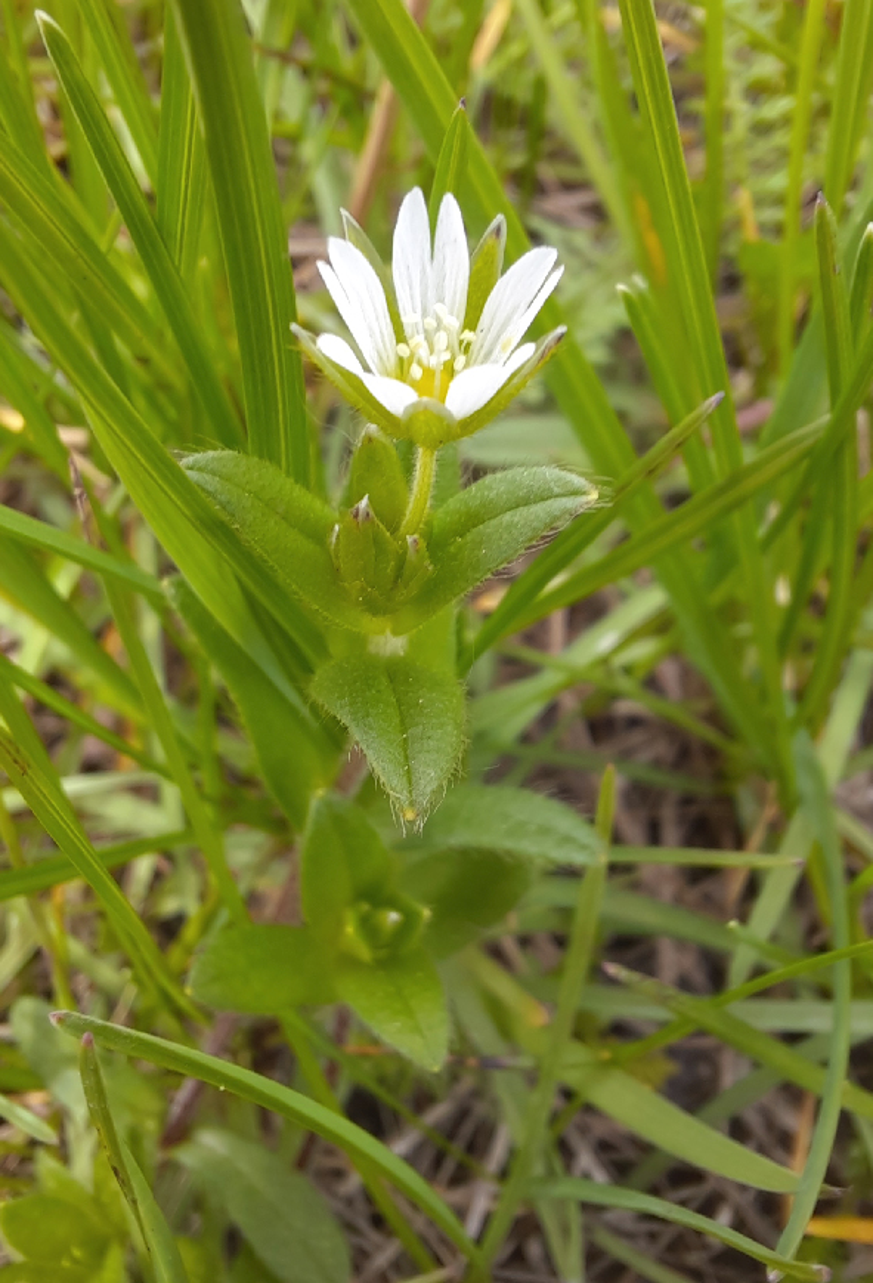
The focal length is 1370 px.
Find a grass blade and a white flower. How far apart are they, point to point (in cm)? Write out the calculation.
Grass blade: at (142, 231), depth ≈ 7.7 cm
White flower: at (432, 324), depth ≈ 8.2 cm
Gap across the image ≈ 1.7 cm
Depth gap = 8.2 - 7.7 = 0.5 cm
Straight-line distance = √(gap across the image² + depth gap²) = √(1.7² + 0.5²) = 1.8 cm
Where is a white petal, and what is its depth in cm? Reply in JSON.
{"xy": [412, 260], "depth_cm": 7.9}
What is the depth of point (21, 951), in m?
0.10
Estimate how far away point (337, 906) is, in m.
0.09
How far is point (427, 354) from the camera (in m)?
0.08
